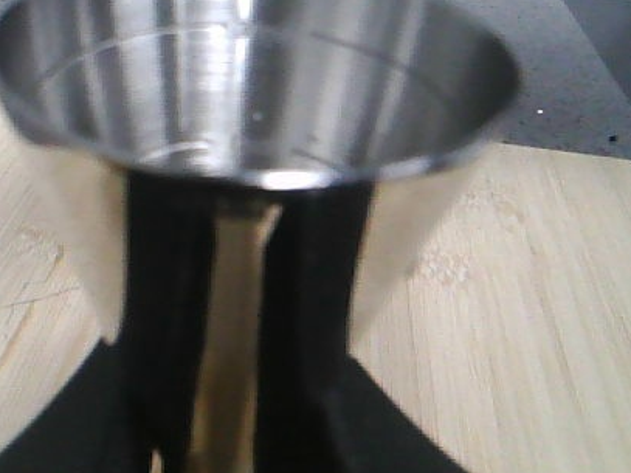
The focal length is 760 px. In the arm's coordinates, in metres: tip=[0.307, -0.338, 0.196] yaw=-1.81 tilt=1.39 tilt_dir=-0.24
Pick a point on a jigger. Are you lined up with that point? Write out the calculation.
Jigger: pixel (253, 127)
Going straight down, the gripper lands at: (218, 353)
Error right in the image ≈ 0.002 m
Error up in the image ≈ -0.008 m (as if seen from straight overhead; perspective puts the point's pixel above the landing spot)
Image right, in the arm's axes = (cos(yaw), sin(yaw)) = (cos(-1.81), sin(-1.81)) = (-0.237, -0.972)
Image up, in the arm's axes = (-sin(yaw), cos(yaw)) = (0.972, -0.237)
Move = error right × image right + error up × image up = 0.002 × (-0.237, -0.972) + (-0.008) × (0.972, -0.237) = (-0.008, 0.000) m
Target = tip + move = (0.307, -0.338) + (-0.008, 0.000) = (0.299, -0.338) m
Length of the move = √((-0.008)² + 0.000²) = 0.008 m
Lined up (within 0.02 m)? 0.008 < 0.02, so yes
